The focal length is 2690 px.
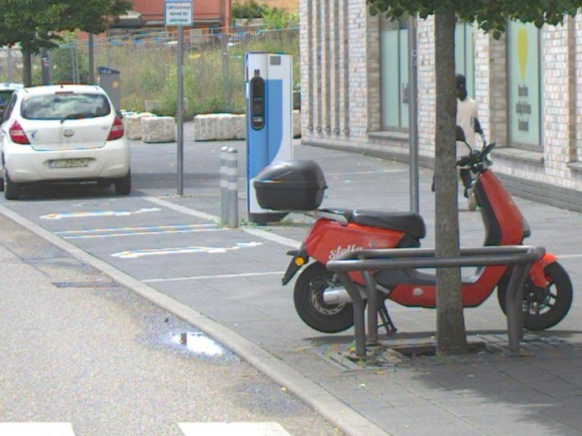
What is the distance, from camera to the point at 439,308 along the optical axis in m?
16.6

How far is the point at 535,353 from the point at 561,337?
1342mm

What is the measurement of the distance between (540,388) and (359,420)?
4.59 ft

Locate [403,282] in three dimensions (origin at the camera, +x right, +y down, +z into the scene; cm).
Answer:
(69, 39, 1663)

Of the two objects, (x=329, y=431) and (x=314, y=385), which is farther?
(x=314, y=385)

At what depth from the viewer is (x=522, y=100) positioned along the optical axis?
112 feet

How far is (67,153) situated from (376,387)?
2157 centimetres

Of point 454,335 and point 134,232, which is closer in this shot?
point 454,335

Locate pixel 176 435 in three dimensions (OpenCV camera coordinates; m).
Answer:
(-0.53, 1.01, 12.58)

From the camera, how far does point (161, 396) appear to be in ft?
46.7

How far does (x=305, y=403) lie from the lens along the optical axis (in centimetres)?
1386

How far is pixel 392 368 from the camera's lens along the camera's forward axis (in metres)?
15.0

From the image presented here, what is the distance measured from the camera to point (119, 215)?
104 ft

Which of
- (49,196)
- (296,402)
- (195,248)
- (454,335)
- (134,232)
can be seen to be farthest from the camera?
(49,196)

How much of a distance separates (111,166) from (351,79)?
44.7 ft

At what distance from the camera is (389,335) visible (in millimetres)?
15182

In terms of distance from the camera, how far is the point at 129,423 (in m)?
13.1

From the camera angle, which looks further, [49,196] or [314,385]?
[49,196]

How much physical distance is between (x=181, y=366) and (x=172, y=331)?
79.0 inches

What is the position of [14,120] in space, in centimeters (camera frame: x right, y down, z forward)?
(-390, -137, 3789)

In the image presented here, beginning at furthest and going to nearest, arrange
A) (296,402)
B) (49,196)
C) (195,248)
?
(49,196) → (195,248) → (296,402)

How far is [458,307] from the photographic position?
16018 millimetres

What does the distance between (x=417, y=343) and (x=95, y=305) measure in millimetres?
4138
